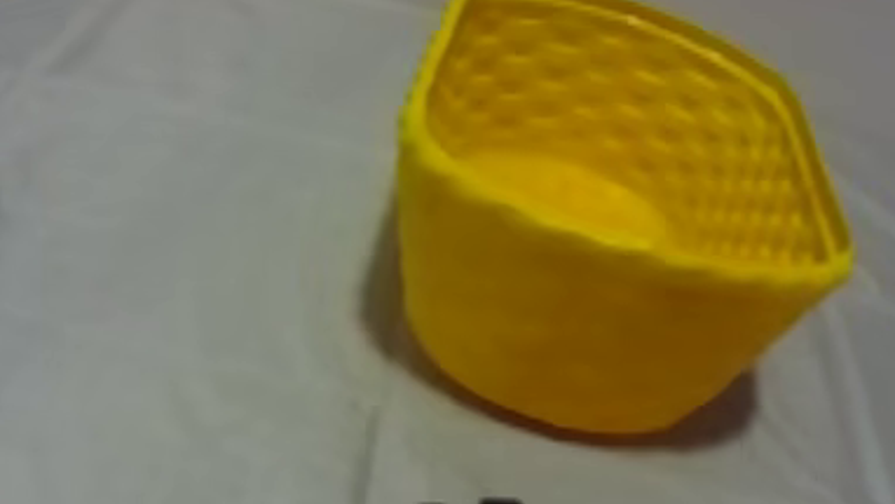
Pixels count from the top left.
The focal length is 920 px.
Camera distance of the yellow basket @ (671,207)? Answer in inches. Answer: 19.3 in.
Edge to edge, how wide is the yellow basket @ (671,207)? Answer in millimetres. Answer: 157 mm.
